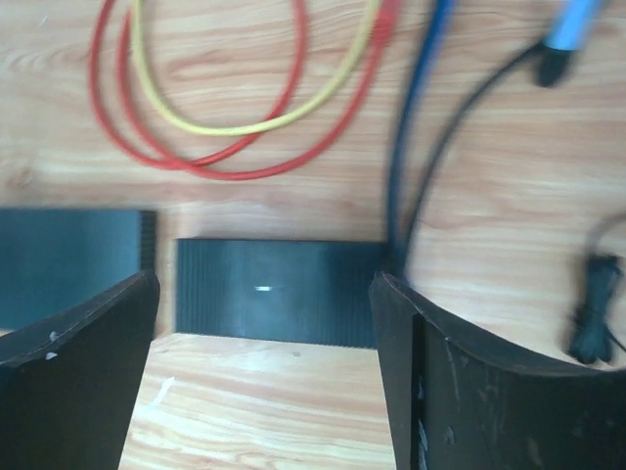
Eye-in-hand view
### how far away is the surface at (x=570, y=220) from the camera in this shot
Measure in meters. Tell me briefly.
Roughly 0.26 m from the viewpoint.

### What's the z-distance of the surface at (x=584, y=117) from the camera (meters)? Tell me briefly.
It's roughly 0.26 m from the lens.

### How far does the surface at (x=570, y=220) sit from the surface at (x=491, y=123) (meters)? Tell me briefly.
I get 0.07 m.

